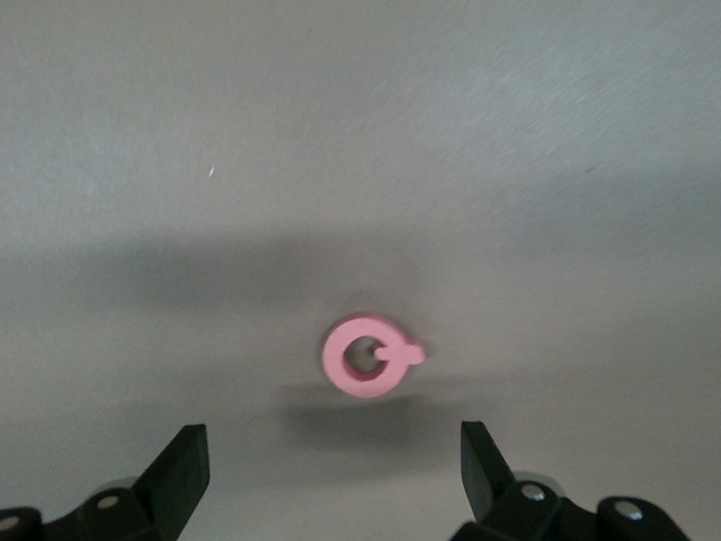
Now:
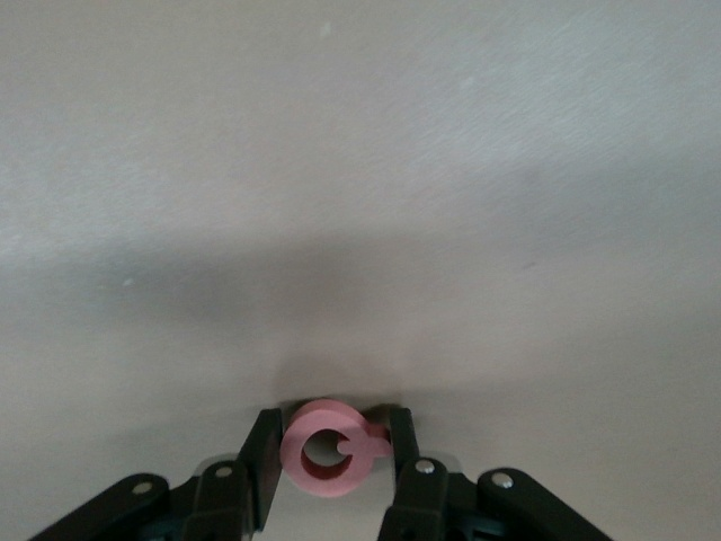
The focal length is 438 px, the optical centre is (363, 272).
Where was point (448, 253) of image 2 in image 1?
[514, 154]
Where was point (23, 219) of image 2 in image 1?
[115, 107]
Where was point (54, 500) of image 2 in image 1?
[130, 380]
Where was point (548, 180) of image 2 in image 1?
[612, 88]
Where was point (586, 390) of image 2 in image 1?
[633, 293]
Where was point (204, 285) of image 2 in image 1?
[282, 177]
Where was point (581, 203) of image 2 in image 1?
[642, 111]
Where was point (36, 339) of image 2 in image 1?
[121, 225]
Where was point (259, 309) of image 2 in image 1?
[333, 202]
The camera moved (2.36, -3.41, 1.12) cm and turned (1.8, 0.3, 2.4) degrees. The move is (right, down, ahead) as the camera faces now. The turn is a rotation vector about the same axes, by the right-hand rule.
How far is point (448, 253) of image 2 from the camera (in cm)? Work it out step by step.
Same point in image 1: (514, 154)
Lens distortion: small
Corrected for the turn = (514, 154) rotated by (-1.8, -0.3, -2.4) degrees = (505, 163)
Shift in y = 163 − 253 = -90 px
Pixels from centre = 163 − 272 = -109 px
Depth = (focal length × move down − pixels from centre × move ahead) / shift = (438 × (-3.41) − (-109) × 1.12) / (-90) = (-1493.58 − (-122.08)) / (-90) = -1371.5 / (-90) = 15.2 cm
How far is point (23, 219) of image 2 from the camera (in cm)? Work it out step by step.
Same point in image 1: (115, 107)
Lens distortion: small
Corrected for the turn = (115, 107) rotated by (-1.8, -0.3, -2.4) degrees = (108, 132)
Shift in y = 132 − 219 = -87 px
Pixels from centre = 132 − 272 = -140 px
Depth = (focal length × move down − pixels from centre × move ahead) / shift = (438 × (-3.41) − (-140) × 1.12) / (-87) = (-1493.58 − (-156.8)) / (-87) = -1336.78 / (-87) = 15.4 cm
